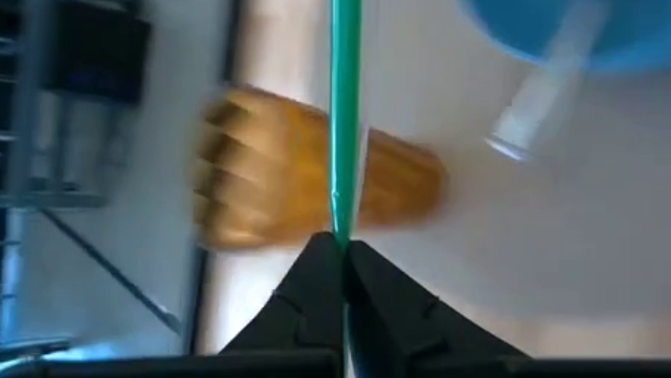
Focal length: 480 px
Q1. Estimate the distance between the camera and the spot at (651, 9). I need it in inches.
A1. Roughly 9.2 inches from the viewpoint.

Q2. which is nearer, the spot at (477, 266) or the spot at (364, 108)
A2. The spot at (477, 266), it seems.

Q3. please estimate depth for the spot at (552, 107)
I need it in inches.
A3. 11.4 inches from the camera.

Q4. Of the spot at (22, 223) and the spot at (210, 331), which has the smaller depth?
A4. That's the spot at (210, 331).

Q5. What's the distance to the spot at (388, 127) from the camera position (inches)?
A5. Around 14.7 inches.

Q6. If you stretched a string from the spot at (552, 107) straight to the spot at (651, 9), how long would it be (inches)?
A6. Just about 2.8 inches.

